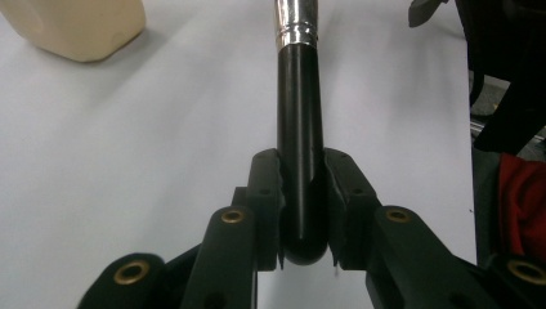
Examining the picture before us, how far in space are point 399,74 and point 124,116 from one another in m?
0.254

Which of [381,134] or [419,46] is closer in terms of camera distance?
[381,134]

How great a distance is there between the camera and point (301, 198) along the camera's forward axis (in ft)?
0.285

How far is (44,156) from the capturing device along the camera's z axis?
0.583 ft

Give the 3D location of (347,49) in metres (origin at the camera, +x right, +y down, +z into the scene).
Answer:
(0.078, -0.110, 0.292)

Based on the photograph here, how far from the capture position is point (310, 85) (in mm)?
93

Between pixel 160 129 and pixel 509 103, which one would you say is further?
pixel 509 103

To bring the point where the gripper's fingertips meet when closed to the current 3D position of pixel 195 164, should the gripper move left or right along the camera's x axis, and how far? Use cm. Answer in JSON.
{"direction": "left", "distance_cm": 6.3}

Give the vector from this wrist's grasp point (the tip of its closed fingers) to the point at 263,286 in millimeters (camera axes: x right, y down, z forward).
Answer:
(-16, 64, 37)

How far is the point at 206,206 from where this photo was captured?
0.172 m

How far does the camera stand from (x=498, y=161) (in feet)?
1.061

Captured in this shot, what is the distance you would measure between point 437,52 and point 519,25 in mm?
110

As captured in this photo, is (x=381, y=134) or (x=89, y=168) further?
(x=381, y=134)

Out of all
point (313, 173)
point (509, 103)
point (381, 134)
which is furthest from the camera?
point (509, 103)

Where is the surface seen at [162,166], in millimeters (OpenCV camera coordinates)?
(-73, 8, 184)

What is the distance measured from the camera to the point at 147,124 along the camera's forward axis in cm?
20.3

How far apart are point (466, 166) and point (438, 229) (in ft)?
0.225

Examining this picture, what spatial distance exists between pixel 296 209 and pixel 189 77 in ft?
0.617

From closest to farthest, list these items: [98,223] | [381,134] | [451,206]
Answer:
[98,223]
[451,206]
[381,134]

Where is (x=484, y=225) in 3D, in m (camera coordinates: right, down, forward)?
(0.207, 0.070, 0.270)

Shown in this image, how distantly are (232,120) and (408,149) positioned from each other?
14.1 cm

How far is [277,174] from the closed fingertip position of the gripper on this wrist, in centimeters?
2.9

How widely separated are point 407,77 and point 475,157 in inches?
5.39

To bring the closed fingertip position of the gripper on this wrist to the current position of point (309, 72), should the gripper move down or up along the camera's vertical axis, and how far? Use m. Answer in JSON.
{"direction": "up", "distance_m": 0.034}

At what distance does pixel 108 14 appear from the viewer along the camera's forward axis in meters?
0.214

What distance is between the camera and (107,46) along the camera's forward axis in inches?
8.87

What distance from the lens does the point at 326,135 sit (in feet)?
0.714
